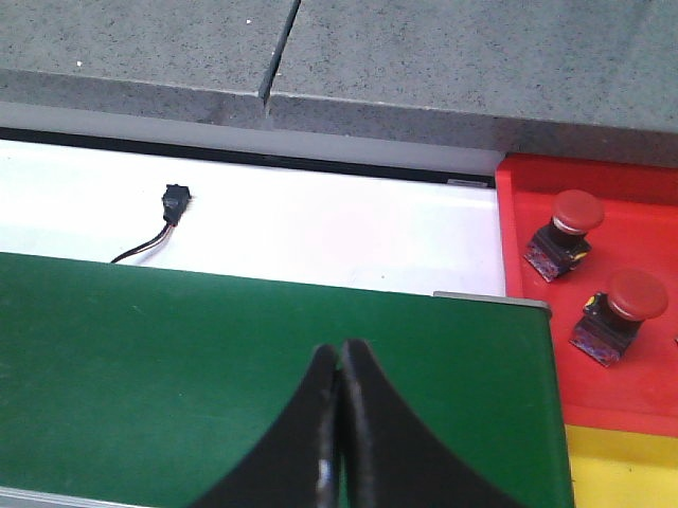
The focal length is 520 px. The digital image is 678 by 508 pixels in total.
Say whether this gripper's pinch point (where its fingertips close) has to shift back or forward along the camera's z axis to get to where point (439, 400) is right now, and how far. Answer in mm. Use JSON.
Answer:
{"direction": "forward", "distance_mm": 195}

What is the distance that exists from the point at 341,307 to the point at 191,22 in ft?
1.097

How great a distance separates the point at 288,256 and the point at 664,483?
31.9cm

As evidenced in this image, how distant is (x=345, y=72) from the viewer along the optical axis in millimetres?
464

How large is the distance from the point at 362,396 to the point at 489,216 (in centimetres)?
42.8

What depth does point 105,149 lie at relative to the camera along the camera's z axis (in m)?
0.537

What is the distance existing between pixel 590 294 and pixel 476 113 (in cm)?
17.7

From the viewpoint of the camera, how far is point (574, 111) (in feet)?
1.425

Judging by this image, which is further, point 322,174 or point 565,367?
point 322,174

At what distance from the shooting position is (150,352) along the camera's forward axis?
326mm

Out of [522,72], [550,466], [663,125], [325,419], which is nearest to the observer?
[325,419]

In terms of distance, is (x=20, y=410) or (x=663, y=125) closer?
(x=20, y=410)

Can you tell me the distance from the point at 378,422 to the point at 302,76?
0.420 meters

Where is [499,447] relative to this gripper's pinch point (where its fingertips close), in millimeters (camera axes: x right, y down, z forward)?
(89, 84, 180)

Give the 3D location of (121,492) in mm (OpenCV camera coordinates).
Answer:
(-114, 133, 279)

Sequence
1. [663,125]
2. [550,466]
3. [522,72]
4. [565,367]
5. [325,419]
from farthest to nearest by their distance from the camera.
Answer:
[522,72]
[663,125]
[565,367]
[550,466]
[325,419]

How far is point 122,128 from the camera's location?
0.520m

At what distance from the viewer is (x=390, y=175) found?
52.0cm

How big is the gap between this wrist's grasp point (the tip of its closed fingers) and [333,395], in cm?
2.9

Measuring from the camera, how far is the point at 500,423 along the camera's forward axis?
11.97 inches

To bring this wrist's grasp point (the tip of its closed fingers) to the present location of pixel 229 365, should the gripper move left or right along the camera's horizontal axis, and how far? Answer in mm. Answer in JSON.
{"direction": "left", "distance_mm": 69}

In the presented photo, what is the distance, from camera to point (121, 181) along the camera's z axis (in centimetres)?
51.0

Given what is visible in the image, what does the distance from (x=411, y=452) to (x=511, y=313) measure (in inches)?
11.63

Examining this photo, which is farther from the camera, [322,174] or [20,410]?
[322,174]

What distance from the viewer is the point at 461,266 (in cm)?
45.4

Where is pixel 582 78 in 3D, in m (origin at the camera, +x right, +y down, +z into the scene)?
(0.217, -0.144, 0.463)

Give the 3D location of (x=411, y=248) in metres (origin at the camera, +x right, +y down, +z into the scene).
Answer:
(0.068, 0.006, 0.465)
